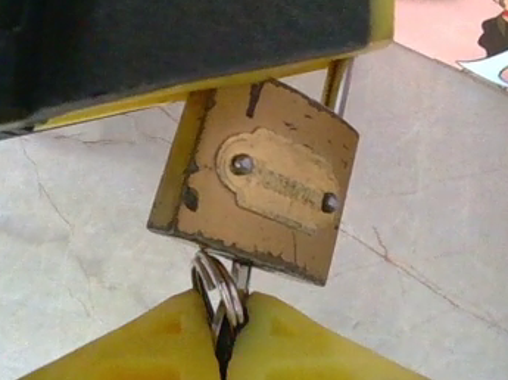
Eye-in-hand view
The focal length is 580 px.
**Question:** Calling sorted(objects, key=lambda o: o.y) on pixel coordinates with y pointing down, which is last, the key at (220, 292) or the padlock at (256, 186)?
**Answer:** the key

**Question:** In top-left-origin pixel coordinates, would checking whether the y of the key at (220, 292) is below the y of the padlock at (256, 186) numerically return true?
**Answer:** no

